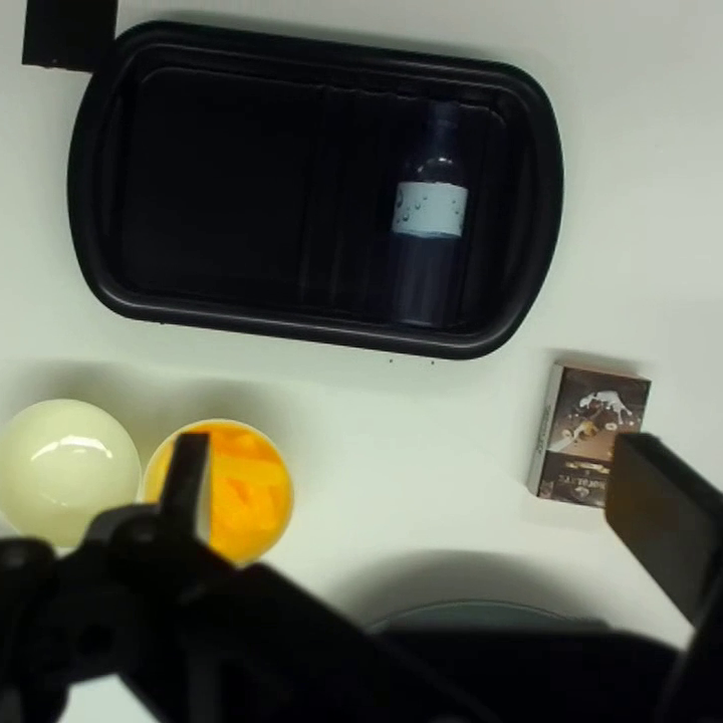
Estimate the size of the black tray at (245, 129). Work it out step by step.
True size ≈ 25.9 cm
Opposite edges: (69, 160), (558, 221)
Size in pixels = √((558 − 69)² + (221 − 160)²) = 493 px
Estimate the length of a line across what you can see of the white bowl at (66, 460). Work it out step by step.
True size ≈ 7.9 cm
Opposite edges: (3, 513), (119, 423)
Size in pixels = √((119 − 3)² + (513 − 423)²) = 147 px
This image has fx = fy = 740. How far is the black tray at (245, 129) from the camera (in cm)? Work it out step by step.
Depth = focal length × true size / size in pixels = 740 × 25.9 / 493 = 38.9 cm
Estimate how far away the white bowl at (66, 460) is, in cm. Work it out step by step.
Depth = focal length × true size / size in pixels = 740 × 7.9 / 147 = 39.8 cm
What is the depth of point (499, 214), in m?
0.402
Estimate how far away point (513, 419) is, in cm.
42.9
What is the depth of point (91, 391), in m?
0.433
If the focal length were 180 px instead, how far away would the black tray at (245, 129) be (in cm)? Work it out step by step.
Depth = focal length × true size / size in pixels = 180 × 25.9 / 493 = 9.5 cm
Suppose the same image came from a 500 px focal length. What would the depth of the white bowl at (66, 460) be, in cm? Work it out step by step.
Depth = focal length × true size / size in pixels = 500 × 7.9 / 147 = 26.9 cm
